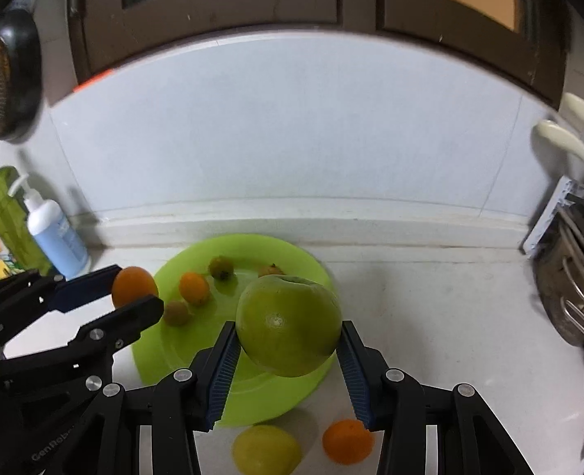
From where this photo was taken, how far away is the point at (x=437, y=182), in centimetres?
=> roughly 26.9 cm
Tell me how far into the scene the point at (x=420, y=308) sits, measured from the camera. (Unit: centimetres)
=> roughly 25.2 cm
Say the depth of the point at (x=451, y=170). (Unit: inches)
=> roughly 10.1 in
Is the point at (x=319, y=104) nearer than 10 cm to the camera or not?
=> no
